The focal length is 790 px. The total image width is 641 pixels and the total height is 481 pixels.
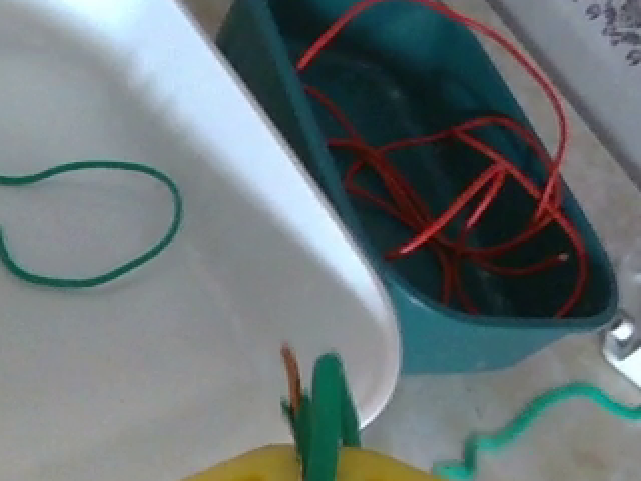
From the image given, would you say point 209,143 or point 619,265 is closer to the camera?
point 209,143

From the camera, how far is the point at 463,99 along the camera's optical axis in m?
0.470

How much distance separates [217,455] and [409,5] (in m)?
0.305

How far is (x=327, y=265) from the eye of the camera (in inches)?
11.54

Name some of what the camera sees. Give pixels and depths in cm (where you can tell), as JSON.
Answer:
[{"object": "loose green cable", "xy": [51, 173]}, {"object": "teal tray", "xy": [481, 339], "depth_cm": 31.7}]

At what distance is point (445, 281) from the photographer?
408 mm

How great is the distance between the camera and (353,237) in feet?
0.957

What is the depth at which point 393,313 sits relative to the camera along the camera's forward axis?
0.279 m

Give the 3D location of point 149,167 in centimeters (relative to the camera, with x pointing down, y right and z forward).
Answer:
(-3.2, -7.5, 34.3)

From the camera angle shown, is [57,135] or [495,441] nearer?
[57,135]

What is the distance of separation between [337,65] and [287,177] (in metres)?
0.205

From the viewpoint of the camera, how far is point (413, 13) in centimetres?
47.6

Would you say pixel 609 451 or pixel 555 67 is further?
pixel 555 67

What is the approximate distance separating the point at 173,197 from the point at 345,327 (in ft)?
0.344

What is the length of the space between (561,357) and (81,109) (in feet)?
0.920

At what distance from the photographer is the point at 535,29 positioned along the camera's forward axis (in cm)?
76.2

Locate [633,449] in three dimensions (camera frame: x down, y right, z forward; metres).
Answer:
(0.109, 0.163, 0.417)

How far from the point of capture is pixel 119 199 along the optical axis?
0.327 metres
